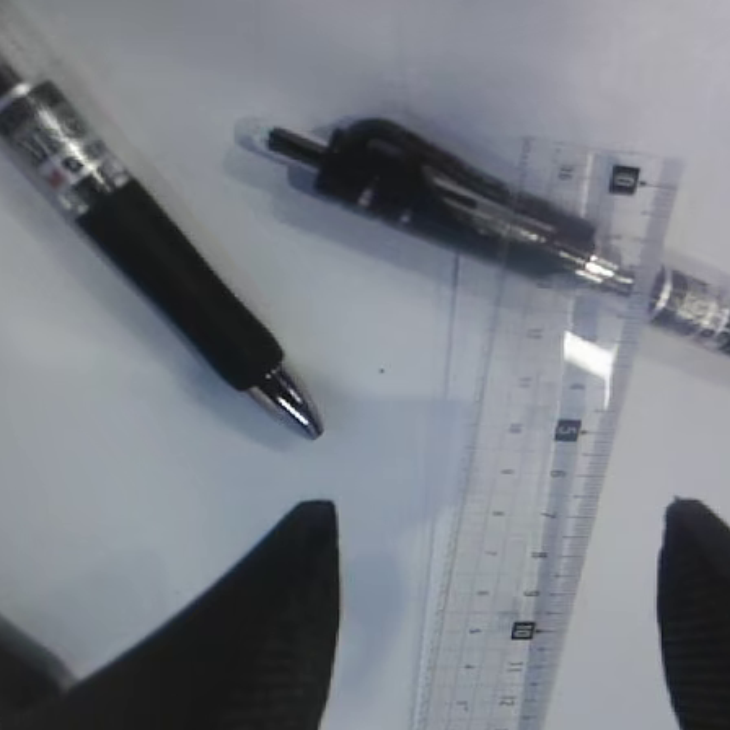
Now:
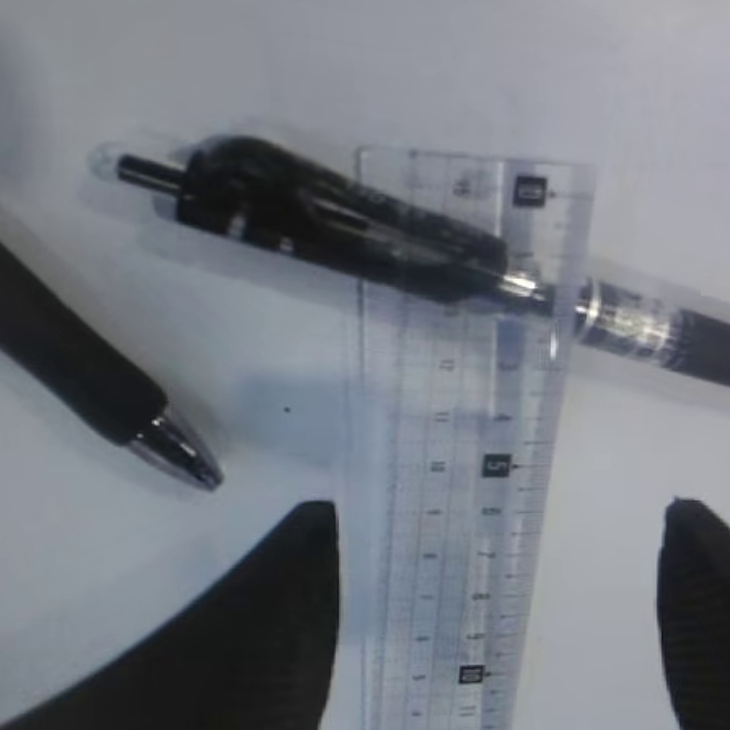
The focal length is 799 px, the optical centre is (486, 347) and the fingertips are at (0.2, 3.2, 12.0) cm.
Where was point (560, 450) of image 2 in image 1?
[624, 420]
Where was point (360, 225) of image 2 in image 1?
[470, 203]
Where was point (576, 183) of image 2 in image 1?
[663, 174]
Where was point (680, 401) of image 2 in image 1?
out of view
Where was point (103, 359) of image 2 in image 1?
[234, 311]
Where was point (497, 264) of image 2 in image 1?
[586, 245]
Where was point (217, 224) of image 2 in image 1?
[350, 194]
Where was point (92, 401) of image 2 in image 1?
[222, 348]
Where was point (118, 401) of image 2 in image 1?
[240, 351]
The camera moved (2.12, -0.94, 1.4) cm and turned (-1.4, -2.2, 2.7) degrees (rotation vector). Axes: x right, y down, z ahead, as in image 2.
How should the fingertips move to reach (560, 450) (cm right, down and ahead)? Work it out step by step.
Match in image 1: (624, 420)
Lens distortion: small
With the camera's turn undone = (624, 420) rotated by (1.4, 2.2, -2.7) degrees = (658, 393)
Shift in x = 658 − 560 = 98 px
Pixels from centre = 658 − 486 = 172 px
Depth = (focal length × move right − pixels from centre × move ahead) ÷ shift = (799 × 2.12 − 172 × 1.4) ÷ 98 = (1693.88 − 240.8) ÷ 98 = 1453.08 ÷ 98 = 14.8 cm
Right of the camera = (x − centre x) × depth ÷ focal length = (560 − 486) × 14.8 ÷ 799 = 1.4 cm
Down from the camera = (y − centre y) × depth ÷ focal length = (450 − 347) × 14.8 ÷ 799 = 1.9 cm
Offset = (right, down, depth) − fingertips = (1.4, 1.9, 14.8) − (0.2, 3.2, 12.0) = (1.2, -1.3, 2.8) cm
Would closing now pinch that exact spot? no
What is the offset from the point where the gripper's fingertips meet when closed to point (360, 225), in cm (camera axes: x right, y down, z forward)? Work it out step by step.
Match in image 1: (470, 203)
Lens distortion: small
With the camera's turn undone = (470, 203) rotated by (1.4, 2.2, -2.7) degrees = (493, 183)
Shift in x = 493 − 360 = 133 px
Pixels from centre = 493 − 486 = 7 px
Depth = (focal length × move right − pixels from centre × move ahead) ÷ shift = (799 × 2.12 − 7 × 1.4) ÷ 133 = (1693.88 − 9.8) ÷ 133 = 1684.08 ÷ 133 = 12.7 cm
Right of the camera = (x − centre x) × depth ÷ focal length = (360 − 486) × 12.7 ÷ 799 = -2.0 cm
Down from the camera = (y − centre y) × depth ÷ focal length = (225 − 347) × 12.7 ÷ 799 = -1.9 cm
Offset = (right, down, depth) − fingertips = (-2.0, -1.9, 12.7) − (0.2, 3.2, 12.0) = (-2.2, -5.1, 0.7) cm
Would closing now pinch that exact spot? no
